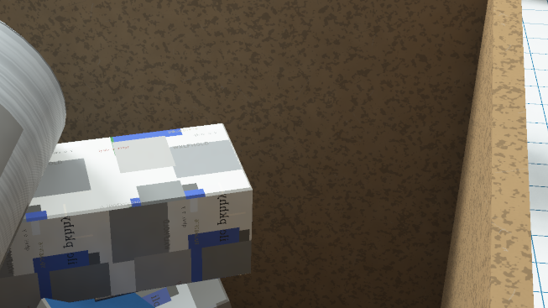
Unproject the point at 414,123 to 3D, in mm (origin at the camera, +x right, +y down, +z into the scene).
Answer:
(65, -14, 470)

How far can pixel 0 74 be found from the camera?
327mm

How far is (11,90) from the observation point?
328 mm

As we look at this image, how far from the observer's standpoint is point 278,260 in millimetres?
533

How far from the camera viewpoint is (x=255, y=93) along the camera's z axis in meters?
0.477

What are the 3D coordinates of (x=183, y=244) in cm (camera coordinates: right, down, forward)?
(-3.2, 3.2, 36.6)

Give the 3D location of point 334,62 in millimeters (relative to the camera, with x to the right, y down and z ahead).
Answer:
(27, -41, 460)

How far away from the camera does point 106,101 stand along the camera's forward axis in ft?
1.622

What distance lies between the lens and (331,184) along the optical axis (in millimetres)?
498

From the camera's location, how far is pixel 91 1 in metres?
0.464

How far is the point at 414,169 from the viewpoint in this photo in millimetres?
485

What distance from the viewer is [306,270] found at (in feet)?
1.749
